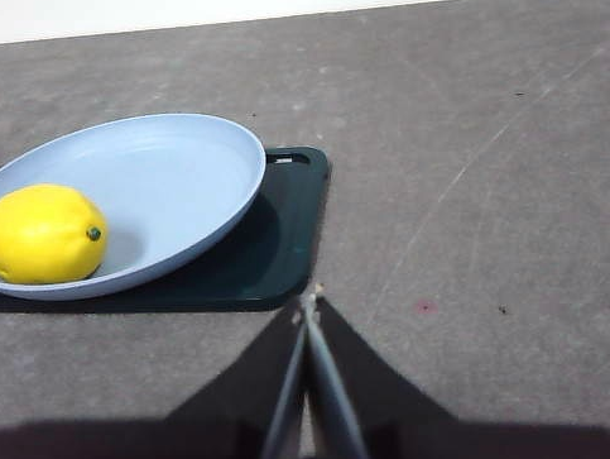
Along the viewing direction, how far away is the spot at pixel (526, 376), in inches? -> 10.0 in
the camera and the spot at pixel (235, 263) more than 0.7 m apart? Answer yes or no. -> No
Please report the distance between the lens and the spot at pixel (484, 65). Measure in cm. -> 52.0 cm
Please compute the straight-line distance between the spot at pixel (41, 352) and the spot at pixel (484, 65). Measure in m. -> 0.431 m
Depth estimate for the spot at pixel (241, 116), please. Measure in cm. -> 49.7 cm
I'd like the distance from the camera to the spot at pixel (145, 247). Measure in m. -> 0.348 m
